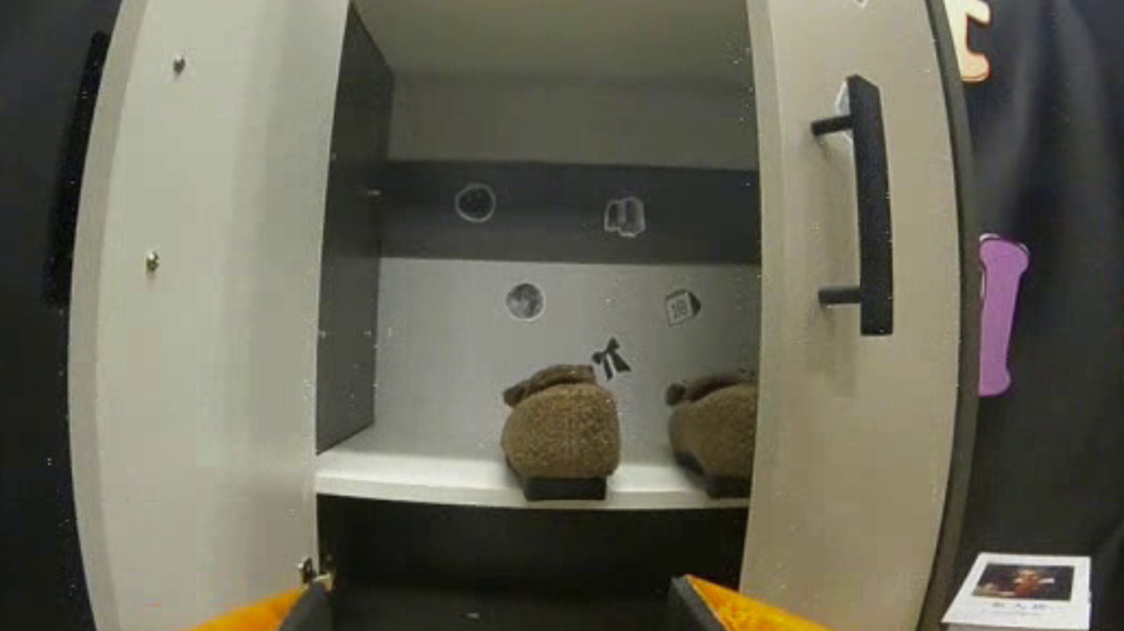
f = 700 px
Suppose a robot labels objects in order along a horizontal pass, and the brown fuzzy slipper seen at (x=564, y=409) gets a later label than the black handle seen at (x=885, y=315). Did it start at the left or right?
right
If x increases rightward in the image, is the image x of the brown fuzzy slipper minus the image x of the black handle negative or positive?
negative
